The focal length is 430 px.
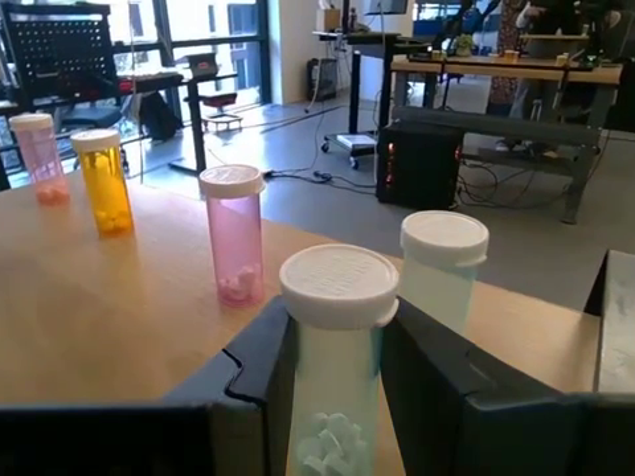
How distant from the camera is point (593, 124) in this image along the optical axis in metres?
2.529

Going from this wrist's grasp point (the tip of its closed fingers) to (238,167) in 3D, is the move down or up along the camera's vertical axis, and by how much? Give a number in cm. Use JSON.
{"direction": "up", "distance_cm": 5.0}

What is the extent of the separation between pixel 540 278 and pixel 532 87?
1.466 metres

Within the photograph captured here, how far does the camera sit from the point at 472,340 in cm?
18.7

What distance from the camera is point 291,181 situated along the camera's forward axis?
3106mm

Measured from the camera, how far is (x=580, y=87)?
271.9 centimetres

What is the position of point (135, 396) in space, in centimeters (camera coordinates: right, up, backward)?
(-6.6, -5.8, -15.2)

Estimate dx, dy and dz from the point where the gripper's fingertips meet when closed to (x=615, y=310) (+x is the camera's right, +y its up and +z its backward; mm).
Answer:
(94, -5, -37)

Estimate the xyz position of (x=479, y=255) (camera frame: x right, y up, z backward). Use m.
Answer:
(0.048, -0.005, -0.131)

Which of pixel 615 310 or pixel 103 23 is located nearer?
pixel 615 310

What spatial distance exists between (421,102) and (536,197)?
1.134 meters

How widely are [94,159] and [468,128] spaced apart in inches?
106.60

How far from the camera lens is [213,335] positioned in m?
0.183

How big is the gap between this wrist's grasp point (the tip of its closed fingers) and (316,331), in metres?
0.022

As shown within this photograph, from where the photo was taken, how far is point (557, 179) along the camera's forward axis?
3.158m

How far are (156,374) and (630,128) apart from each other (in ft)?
16.149

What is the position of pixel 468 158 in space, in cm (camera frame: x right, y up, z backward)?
(98.2, 52.1, -283.4)

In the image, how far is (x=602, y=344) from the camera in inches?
5.21

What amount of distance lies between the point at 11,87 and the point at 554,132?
2834 millimetres

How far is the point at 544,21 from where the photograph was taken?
289.3cm

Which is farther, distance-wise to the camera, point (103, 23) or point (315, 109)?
point (315, 109)

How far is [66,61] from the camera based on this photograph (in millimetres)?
1910

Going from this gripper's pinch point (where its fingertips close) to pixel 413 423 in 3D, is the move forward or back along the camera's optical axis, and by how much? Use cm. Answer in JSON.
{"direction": "back", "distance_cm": 3.0}

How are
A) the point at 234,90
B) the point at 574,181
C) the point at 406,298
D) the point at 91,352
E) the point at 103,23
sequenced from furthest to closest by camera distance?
1. the point at 234,90
2. the point at 574,181
3. the point at 103,23
4. the point at 91,352
5. the point at 406,298

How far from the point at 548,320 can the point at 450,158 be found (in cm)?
248.3

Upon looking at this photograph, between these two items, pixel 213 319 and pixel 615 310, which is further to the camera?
pixel 213 319

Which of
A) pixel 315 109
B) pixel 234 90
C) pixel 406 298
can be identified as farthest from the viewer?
pixel 315 109
